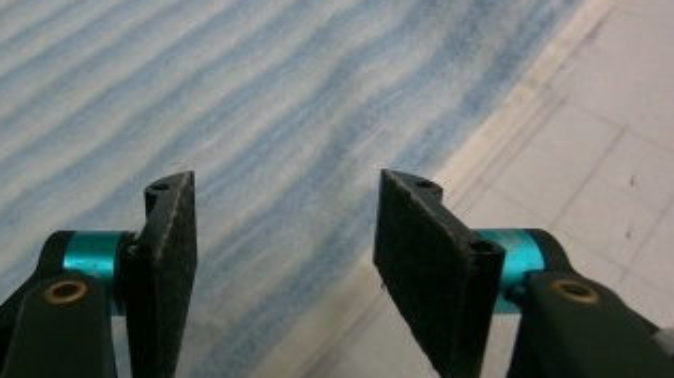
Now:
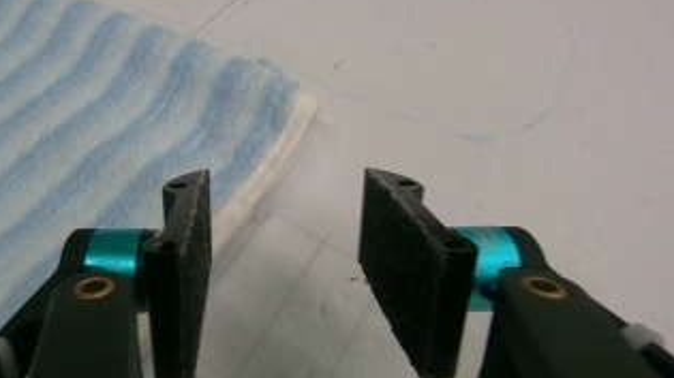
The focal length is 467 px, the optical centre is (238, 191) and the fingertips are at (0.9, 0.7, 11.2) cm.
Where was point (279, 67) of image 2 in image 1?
out of view
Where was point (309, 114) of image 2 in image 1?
[596, 16]
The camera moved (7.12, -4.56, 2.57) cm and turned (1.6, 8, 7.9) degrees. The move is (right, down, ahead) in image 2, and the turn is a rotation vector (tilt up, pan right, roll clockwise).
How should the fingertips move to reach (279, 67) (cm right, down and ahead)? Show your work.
Same point in image 1: out of view, so can't triangulate
Depth by eye ≈ 18.1 cm
Right of the camera = (x - centre x) × depth / focal length = (279 - 238) × 18.1 / 467 = 1.6 cm
Down from the camera = (y - centre y) × depth / focal length = (67 - 191) × 18.1 / 467 = -4.8 cm
Offset = (right, down, depth) - fingertips = (1.6, -4.8, 18.1) - (0.9, 0.7, 11.2) = (0.7, -5.5, 6.9) cm
Would the fingertips close on that exact spot? no
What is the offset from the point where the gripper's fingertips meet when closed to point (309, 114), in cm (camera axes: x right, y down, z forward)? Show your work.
Same point in image 1: (596, 16)
Lens distortion: small
Without the rotation = (596, 16) rotated by (-1.6, -8, -7.9) degrees = (476, 6)
Shift in x = 476 - 309 = 167 px
Pixels from centre = 476 - 238 = 238 px
Depth = (focal length × move right - pixels from centre × move ahead) / shift = (467 × 7.12 - 238 × 2.57) / 167 = (3325.04 - 611.66) / 167 = 2713.38 / 167 = 16.2 cm
Right of the camera = (x - centre x) × depth / focal length = (309 - 238) × 16.2 / 467 = 2.5 cm
Down from the camera = (y - centre y) × depth / focal length = (114 - 191) × 16.2 / 467 = -2.7 cm
Offset = (right, down, depth) - fingertips = (2.5, -2.7, 16.2) - (0.9, 0.7, 11.2) = (1.6, -3.4, 5.0) cm
Would the fingertips close on that exact spot? no
